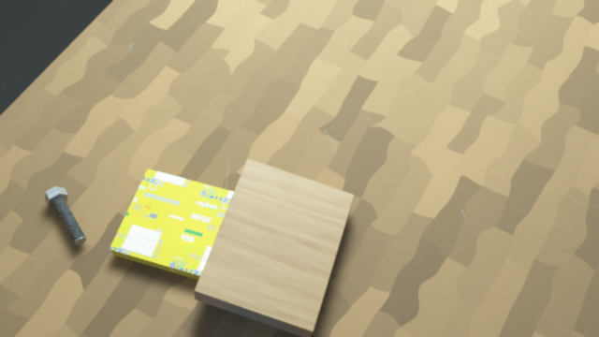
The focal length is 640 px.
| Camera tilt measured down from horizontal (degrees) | 61° |
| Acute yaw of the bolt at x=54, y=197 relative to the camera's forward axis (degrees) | 30° |
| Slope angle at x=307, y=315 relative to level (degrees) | 10° |
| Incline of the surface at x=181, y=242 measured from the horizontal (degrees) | 0° |
